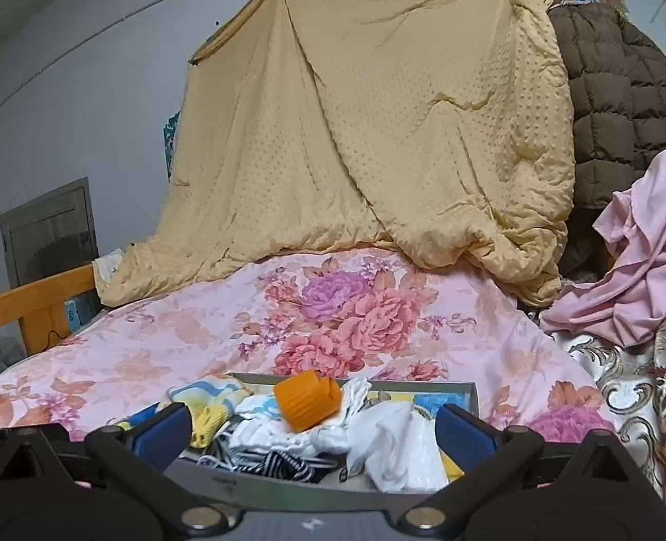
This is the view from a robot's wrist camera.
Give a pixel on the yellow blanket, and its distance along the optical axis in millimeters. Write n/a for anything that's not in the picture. <361, 137>, 950 millimetres
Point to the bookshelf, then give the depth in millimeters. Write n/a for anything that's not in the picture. n/a
